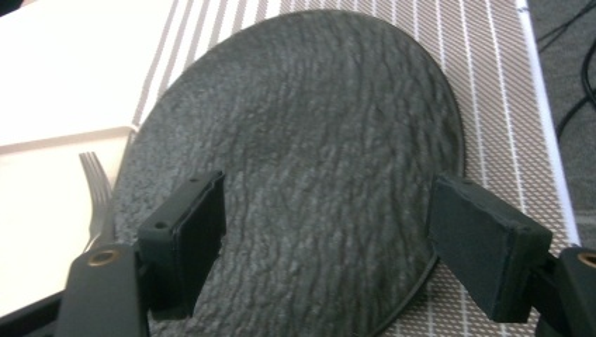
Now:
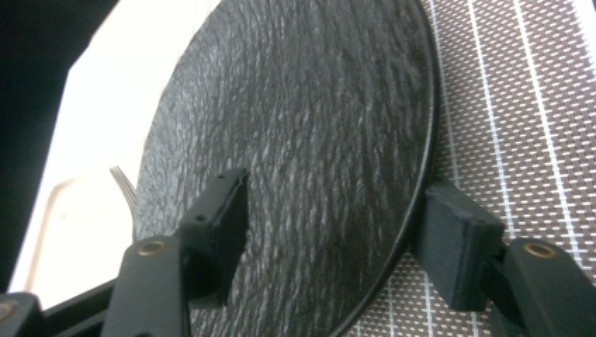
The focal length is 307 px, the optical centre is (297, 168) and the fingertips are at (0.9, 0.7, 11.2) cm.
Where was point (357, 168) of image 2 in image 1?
[385, 205]
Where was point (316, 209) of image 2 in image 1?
[341, 233]
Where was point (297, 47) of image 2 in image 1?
[328, 90]
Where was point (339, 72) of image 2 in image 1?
[370, 122]
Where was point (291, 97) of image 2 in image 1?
[317, 131]
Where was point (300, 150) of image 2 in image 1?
[324, 179]
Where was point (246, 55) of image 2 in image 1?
[270, 81]
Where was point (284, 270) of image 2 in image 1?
[305, 282]
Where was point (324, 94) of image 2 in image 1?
[352, 137]
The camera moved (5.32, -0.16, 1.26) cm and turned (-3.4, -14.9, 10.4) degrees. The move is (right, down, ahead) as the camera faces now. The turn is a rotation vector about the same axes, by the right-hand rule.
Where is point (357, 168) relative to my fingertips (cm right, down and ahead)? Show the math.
Match in image 1: (385, 205)
Lens distortion: small
With the camera's turn undone = (385, 205) rotated by (3.4, 14.9, -10.4) degrees = (484, 164)
Parallax in x = 484 - 357 = 127 px
Pixels from centre = 484 - 297 = 187 px
Depth = (focal length × move right - pixels from centre × move ahead) / parallax = (307 × 5.32 - 187 × 1.26) / 127 = (1633.24 - 235.62) / 127 = 1397.62 / 127 = 11.0 cm
Right of the camera = (x - centre x) × depth / focal length = (357 - 297) × 11.0 / 307 = 2.1 cm
Down from the camera = (y - centre y) × depth / focal length = (168 - 168) × 11.0 / 307 = 0.0 cm
From the fingertips = (right, down, depth) - fingertips = (2.1, 0.0, 11.0) - (0.9, 0.7, 11.2) = (1.2, -0.7, -0.2) cm
Between the fingers? yes
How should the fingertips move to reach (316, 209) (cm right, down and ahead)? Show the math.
Match in image 1: (341, 233)
Lens distortion: small
With the camera's turn undone = (341, 233) rotated by (3.4, 14.9, -10.4) degrees = (437, 201)
Parallax in x = 437 - 316 = 121 px
Pixels from centre = 437 - 297 = 140 px
Depth = (focal length × move right - pixels from centre × move ahead) / parallax = (307 × 5.32 - 140 × 1.26) / 121 = (1633.24 - 176.4) / 121 = 1456.84 / 121 = 12.0 cm
Right of the camera = (x - centre x) × depth / focal length = (316 - 297) × 12.0 / 307 = 0.7 cm
Down from the camera = (y - centre y) × depth / focal length = (209 - 168) × 12.0 / 307 = 1.6 cm
From the fingertips = (right, down, depth) - fingertips = (0.7, 1.6, 12.0) - (0.9, 0.7, 11.2) = (-0.2, 0.9, 0.8) cm
Between the fingers? maybe
